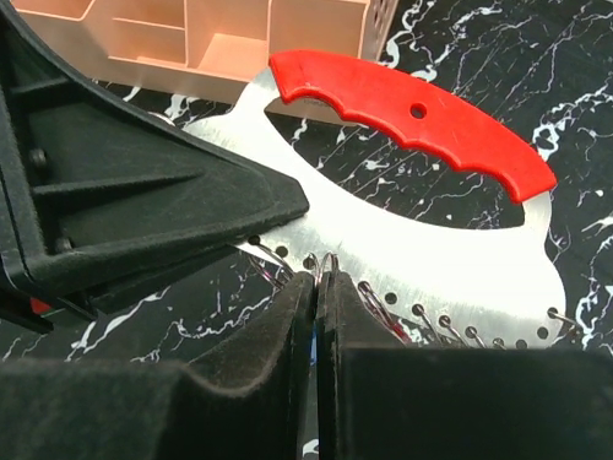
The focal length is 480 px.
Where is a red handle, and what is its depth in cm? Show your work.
Location: (405, 107)
Opposite edges: (272, 55), (555, 179)
Size in pixels = sqrt((555 - 272)^2 + (179 - 55)^2) = 309 px
Actual size ≈ 12.1 cm
Distance = focal length * actual size / size in pixels = 480 * 12.1 / 309 = 18.8 cm
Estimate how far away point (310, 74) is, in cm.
18.1
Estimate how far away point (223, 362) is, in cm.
7.7
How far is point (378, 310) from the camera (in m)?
0.164
